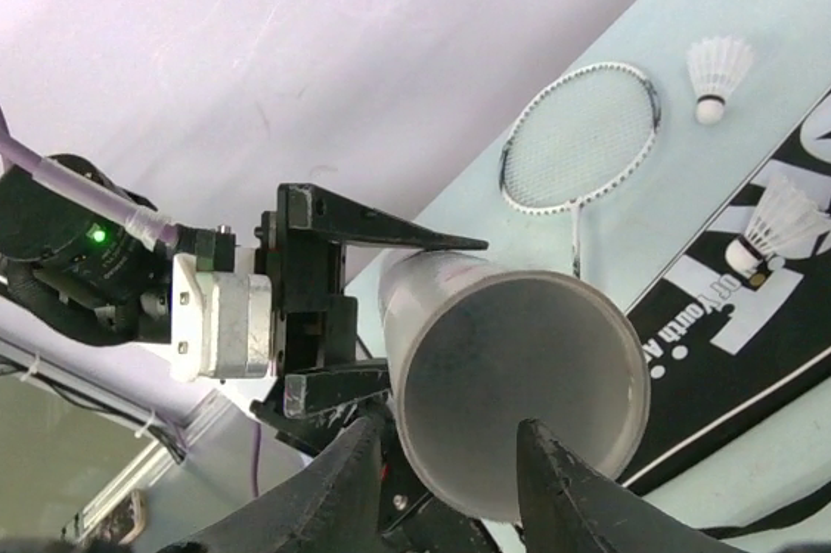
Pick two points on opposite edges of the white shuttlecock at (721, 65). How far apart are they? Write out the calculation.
Real size ≈ 7.8 cm
Edge pixels: (721, 37), (721, 118)
Size in the image = 118 - 37 = 81 px
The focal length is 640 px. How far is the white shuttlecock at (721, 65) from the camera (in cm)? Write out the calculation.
Distance = focal length · real size / size in the image = 640 · 7.8 / 81 = 61.6 cm
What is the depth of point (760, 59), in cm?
64.6
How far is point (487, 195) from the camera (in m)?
0.784
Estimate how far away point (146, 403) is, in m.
0.862
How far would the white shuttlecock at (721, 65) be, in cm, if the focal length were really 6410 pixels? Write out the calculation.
Distance = focal length · real size / size in the image = 6410 · 7.8 / 81 = 617.3 cm
